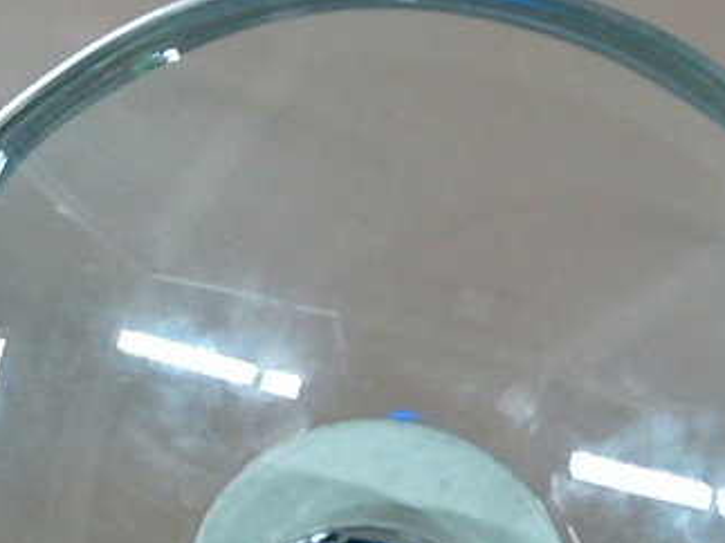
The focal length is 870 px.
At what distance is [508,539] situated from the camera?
0.463 ft

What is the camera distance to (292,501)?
14.4 centimetres

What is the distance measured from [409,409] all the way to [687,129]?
0.150 metres

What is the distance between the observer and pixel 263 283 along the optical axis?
9.74 inches

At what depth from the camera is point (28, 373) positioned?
20.4cm

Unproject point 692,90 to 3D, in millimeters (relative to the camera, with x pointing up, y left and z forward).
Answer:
(35, -64, 170)

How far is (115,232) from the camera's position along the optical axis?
22.2 cm

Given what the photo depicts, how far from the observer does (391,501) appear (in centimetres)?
14.2

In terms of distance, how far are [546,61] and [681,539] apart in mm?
186

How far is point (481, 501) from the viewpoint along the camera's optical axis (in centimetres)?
14.1

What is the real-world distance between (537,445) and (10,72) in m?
0.315

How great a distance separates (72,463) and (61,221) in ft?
0.191

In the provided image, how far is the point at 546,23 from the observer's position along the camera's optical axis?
0.566 ft

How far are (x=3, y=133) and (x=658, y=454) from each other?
0.538ft

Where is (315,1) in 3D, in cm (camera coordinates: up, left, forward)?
(5.2, 0.9, 17.8)

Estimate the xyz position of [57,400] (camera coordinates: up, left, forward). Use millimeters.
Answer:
(-31, 72, 208)

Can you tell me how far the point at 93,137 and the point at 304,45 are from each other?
115 mm

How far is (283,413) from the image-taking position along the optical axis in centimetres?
21.3
